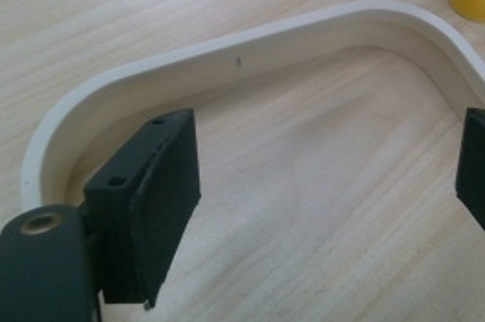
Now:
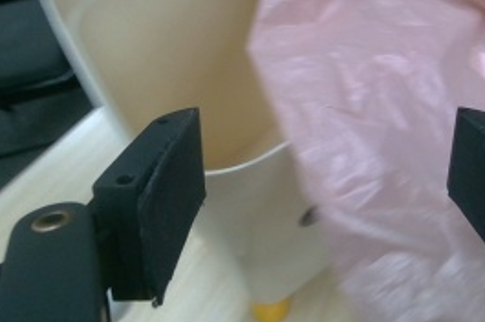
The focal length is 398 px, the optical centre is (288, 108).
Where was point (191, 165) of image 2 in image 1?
on the gripper
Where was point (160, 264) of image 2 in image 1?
on the gripper
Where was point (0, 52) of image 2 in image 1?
out of view
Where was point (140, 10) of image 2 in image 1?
out of view
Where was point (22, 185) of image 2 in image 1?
out of view
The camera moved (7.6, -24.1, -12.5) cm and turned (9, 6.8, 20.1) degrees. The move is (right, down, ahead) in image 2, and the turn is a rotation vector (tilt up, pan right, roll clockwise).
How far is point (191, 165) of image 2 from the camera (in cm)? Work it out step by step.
Match in image 1: it moves with the camera, so can't triangulate
Estimated depth ≈ 9.2 cm
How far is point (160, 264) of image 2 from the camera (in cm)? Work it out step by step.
Match in image 1: it moves with the camera, so can't triangulate
Estimated depth ≈ 7.3 cm
